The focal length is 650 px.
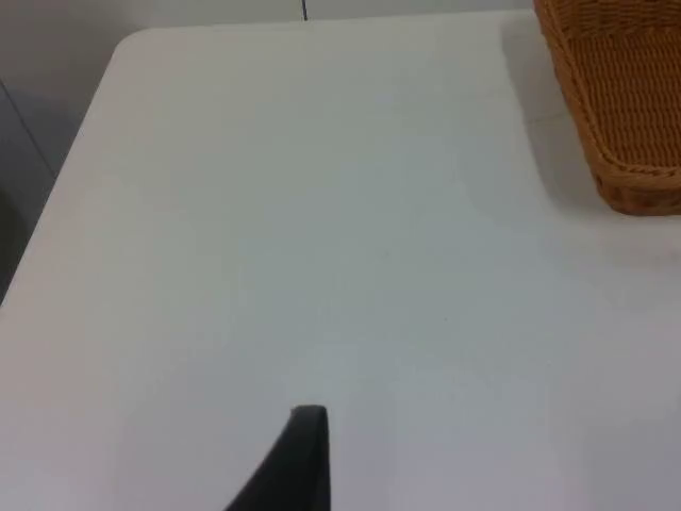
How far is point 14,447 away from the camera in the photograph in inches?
16.71

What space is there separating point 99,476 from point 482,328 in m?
0.269

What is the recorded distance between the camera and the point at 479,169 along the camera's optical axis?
569 mm

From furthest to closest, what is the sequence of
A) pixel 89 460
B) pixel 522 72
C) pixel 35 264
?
pixel 522 72 > pixel 35 264 > pixel 89 460

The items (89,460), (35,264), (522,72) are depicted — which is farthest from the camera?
(522,72)

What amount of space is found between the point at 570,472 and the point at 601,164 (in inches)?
8.88

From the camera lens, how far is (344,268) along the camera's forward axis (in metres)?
0.505

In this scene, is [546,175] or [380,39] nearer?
[546,175]

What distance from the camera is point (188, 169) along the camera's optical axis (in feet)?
1.943

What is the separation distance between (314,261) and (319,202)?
0.066m

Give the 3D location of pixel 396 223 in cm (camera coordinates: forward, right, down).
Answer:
(53.4, 4.2, -3.6)

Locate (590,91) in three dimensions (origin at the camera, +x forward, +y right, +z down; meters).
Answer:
(0.621, 0.231, -0.166)

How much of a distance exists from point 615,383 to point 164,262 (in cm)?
34.2

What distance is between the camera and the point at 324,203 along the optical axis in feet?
1.818

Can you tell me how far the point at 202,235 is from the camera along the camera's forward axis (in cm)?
53.7

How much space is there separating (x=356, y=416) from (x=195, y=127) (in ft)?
1.141

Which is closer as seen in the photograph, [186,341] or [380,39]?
[186,341]

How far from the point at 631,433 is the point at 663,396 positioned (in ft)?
0.120

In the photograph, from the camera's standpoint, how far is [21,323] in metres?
0.491

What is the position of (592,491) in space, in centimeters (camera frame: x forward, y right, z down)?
(38.5, 14.5, 13.1)

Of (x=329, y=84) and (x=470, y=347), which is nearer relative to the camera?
(x=470, y=347)

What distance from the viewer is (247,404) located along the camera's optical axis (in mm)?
434

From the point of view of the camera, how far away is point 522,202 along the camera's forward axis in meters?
0.540
